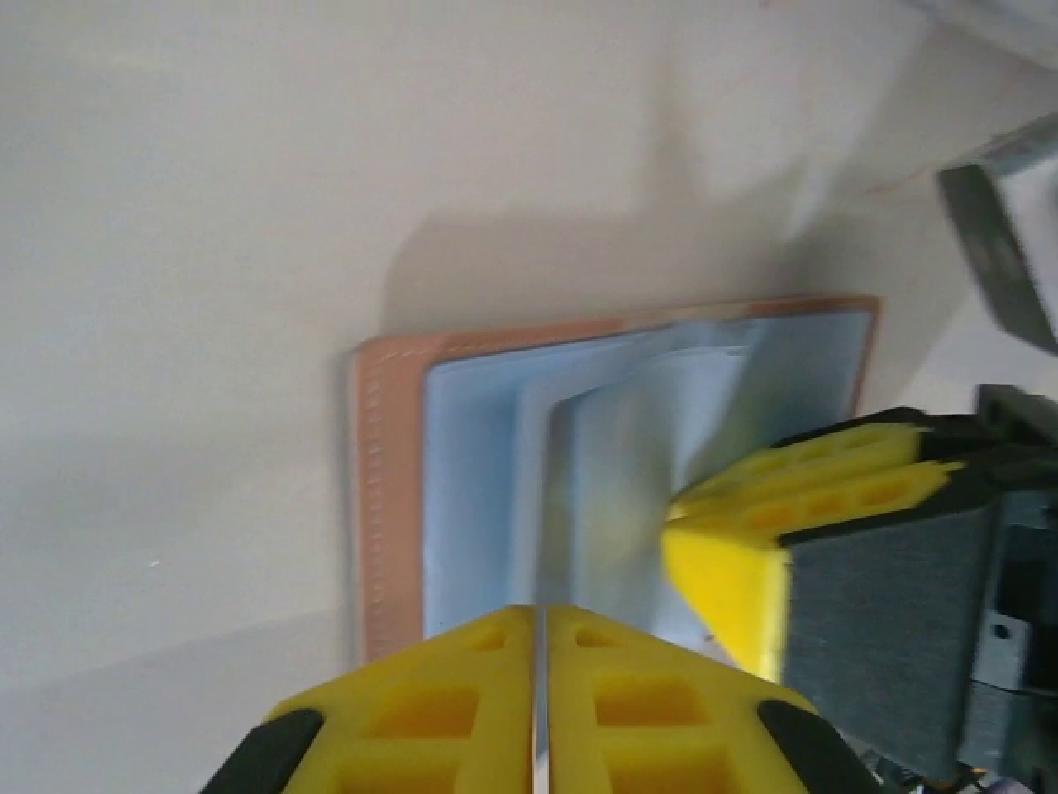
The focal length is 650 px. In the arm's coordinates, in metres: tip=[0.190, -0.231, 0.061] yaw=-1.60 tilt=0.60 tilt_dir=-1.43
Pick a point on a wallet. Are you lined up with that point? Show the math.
Wallet: pixel (519, 455)
Where the gripper would land if lowered vertically: (417, 513)
Offset right in the picture ≈ 0.023 m
Offset up in the picture ≈ 0.007 m
Picture right, in the arm's axes = (cos(yaw), sin(yaw)) = (cos(-1.60), sin(-1.60)) = (-0.029, -1.000)
Picture up, in the arm's axes = (-sin(yaw), cos(yaw)) = (1.000, -0.029)
Move = offset right · picture right + offset up · picture up = 0.023 · (-0.029, -1.000) + 0.007 · (1.000, -0.029) = (0.006, -0.023) m
Goal = tip + move = (0.190, -0.231) + (0.006, -0.023) = (0.196, -0.254) m
Length of the move = √(0.006² + (-0.023)²) = 0.024 m
Lined up (within 0.02 m)? 0.024 ≥ 0.02, so no
